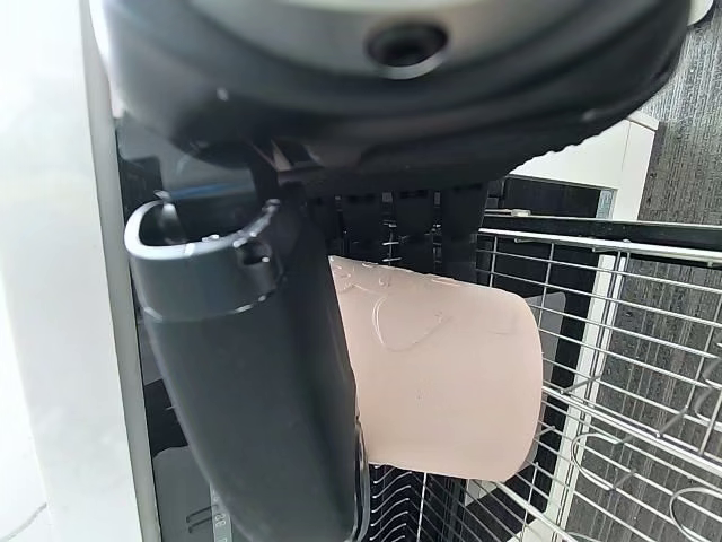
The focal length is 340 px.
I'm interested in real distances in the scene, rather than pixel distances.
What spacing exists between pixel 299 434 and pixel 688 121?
2.411 feet

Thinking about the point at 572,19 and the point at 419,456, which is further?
the point at 419,456

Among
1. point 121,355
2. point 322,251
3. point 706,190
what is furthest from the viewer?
point 706,190

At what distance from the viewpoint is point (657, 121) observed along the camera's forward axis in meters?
0.521

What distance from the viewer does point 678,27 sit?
4.4 cm

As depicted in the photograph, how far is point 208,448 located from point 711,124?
0.741m

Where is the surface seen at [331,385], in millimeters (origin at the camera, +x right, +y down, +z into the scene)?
(-6, 21, 69)

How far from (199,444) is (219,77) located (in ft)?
0.199

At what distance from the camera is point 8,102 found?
11.5 cm

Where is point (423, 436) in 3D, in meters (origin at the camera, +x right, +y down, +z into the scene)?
(0.022, 0.053, 0.116)

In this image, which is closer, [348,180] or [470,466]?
[348,180]

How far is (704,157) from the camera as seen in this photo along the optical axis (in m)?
0.500

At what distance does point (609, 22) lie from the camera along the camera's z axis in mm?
41

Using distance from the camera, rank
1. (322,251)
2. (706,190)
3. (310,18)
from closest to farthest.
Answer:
(310,18), (322,251), (706,190)

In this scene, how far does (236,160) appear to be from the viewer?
0.172 ft

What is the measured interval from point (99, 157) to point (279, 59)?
0.482 feet

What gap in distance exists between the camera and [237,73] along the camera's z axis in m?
0.043

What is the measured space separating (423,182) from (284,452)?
7.3 centimetres

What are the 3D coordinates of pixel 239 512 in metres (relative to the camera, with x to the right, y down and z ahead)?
(-0.025, 0.048, 0.071)

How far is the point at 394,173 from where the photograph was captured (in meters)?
0.087

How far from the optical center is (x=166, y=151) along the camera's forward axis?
52mm

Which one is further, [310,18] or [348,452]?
[348,452]

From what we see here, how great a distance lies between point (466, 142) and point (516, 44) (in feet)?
0.048
